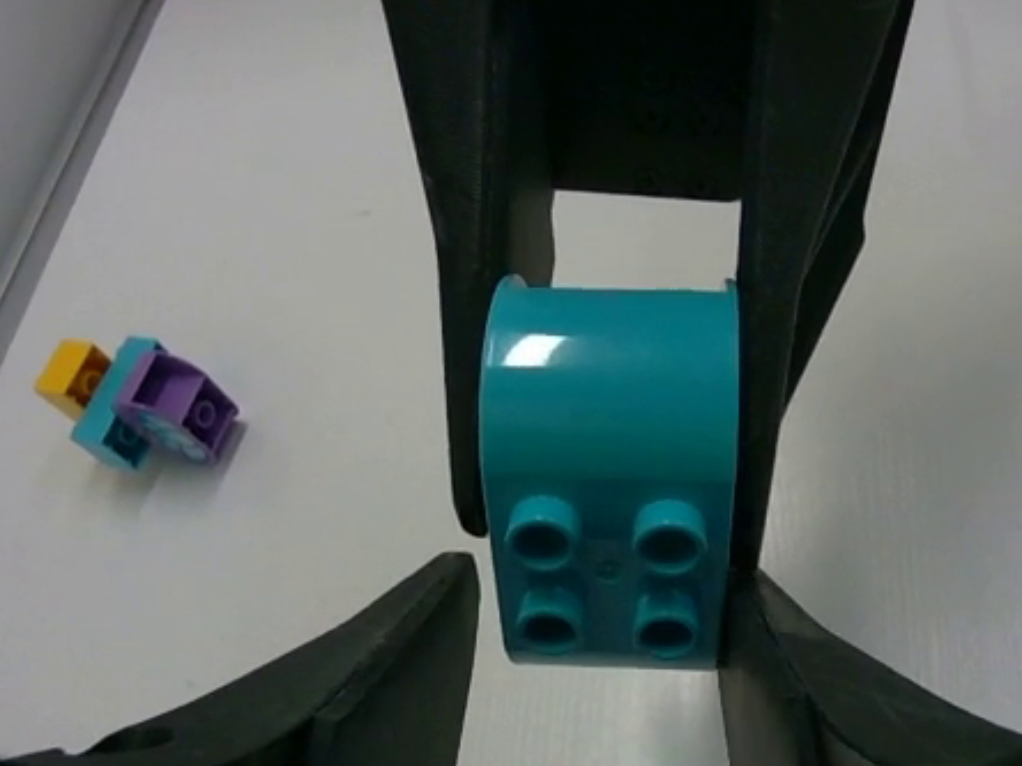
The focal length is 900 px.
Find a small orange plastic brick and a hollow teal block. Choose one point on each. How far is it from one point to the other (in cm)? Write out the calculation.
Small orange plastic brick: at (74, 369), depth ≈ 44.5 cm
Hollow teal block: at (611, 387), depth ≈ 11.1 cm
Gap across the image ≈ 27.7 cm
Depth gap = 44.5 − 11.1 = 33.4 cm
Distance = √(gap across the image² + depth gap²) = √(27.7² + 33.4²) = 43.4 cm
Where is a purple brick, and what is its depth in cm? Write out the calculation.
Pixel: (171, 399)
Edge pixels: (127, 378), (226, 433)
Apparent size = √((226 − 127)² + (433 − 378)²) = 113 px
Actual size ≈ 5.5 cm
Depth = focal length × actual size / apparent size = 900 × 5.5 / 113 = 43.8 cm
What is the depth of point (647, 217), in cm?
52.0
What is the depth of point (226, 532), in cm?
46.1
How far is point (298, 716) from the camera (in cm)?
8.2
